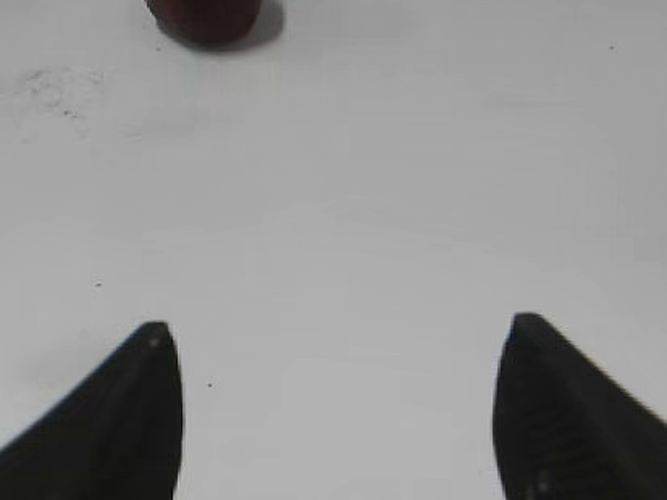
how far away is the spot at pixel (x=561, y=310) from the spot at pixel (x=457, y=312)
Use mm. Somewhere around 46 millimetres.
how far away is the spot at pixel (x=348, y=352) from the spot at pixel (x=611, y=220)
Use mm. Somewhere around 147 millimetres.
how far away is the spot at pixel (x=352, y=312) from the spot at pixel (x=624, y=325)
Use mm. Somewhere around 120 millimetres.
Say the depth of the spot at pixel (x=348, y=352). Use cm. Looks like 35.0 centimetres.
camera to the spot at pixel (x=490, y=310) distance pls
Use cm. Around 35.8 centimetres.
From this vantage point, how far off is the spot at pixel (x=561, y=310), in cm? Maybe 35.6 centimetres.
